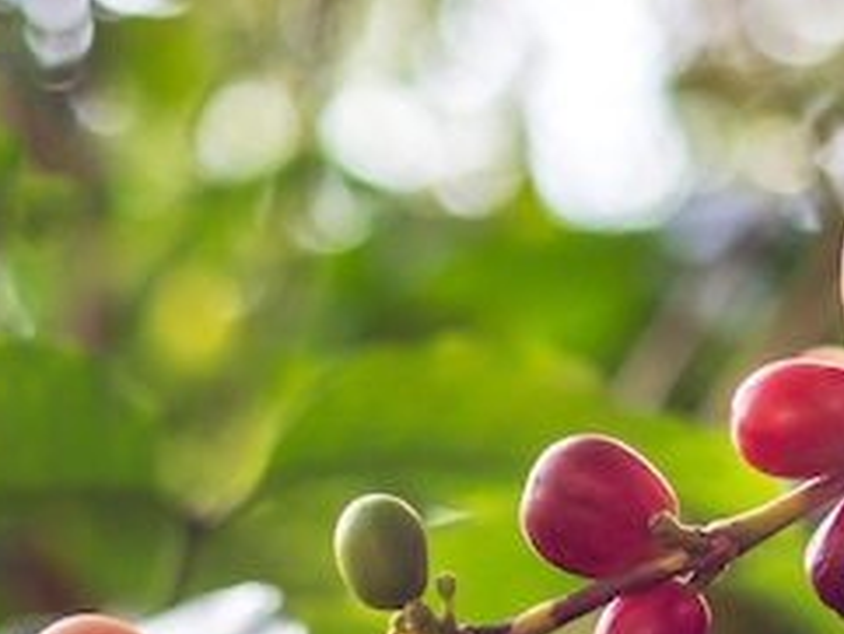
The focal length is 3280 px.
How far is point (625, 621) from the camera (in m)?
0.329
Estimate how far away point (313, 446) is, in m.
0.465
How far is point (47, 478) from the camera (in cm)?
46.2
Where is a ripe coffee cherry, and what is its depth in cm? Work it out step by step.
Position in the image: (593, 506)
Edges: (523, 499), (674, 509)
Size in pixels = √((674 − 523)² + (509 − 499)²) = 151 px
Real size ≈ 1.5 cm
Distance from the camera = focal length × real size / size in pixels = 3280 × 1.5 / 151 = 32.6 cm
